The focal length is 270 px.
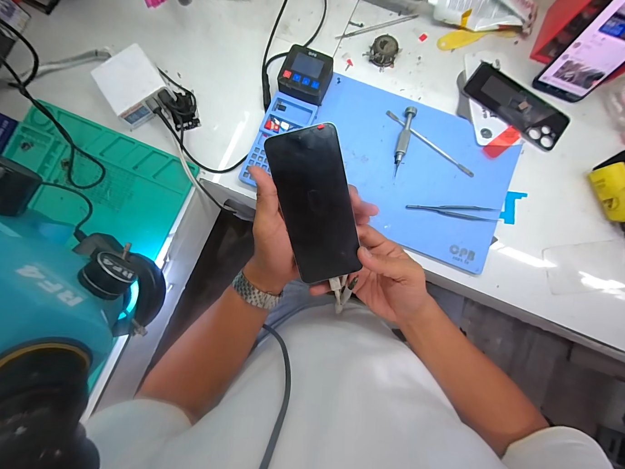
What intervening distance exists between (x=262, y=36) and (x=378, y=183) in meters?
0.307

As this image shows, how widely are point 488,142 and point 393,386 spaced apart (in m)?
0.368

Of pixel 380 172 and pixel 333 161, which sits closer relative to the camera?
pixel 333 161

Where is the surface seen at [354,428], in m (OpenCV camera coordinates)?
(0.034, 0.155, 0.214)

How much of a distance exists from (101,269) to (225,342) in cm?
18.7

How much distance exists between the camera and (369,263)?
0.297 meters

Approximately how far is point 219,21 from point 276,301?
47.5cm

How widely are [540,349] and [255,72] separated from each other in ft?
4.547

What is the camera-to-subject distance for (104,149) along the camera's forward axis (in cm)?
42.0

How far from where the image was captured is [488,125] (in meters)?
0.410

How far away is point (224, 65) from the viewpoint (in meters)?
0.442

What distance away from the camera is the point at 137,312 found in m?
0.298

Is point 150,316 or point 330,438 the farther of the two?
point 150,316

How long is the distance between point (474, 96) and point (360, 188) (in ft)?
0.779

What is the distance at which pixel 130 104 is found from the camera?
394mm

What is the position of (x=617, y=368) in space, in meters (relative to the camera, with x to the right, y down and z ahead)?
(1.031, 0.453, 0.902)

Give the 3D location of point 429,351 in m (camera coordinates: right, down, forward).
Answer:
(0.150, 0.150, 0.341)

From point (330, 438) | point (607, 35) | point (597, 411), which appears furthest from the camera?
point (597, 411)

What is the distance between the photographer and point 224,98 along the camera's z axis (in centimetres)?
43.3

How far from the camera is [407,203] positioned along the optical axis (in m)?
0.393

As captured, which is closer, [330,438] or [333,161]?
[330,438]

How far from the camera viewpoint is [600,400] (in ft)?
3.328

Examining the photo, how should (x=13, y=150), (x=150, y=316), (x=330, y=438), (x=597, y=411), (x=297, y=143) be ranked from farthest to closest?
(x=597, y=411) → (x=13, y=150) → (x=150, y=316) → (x=297, y=143) → (x=330, y=438)
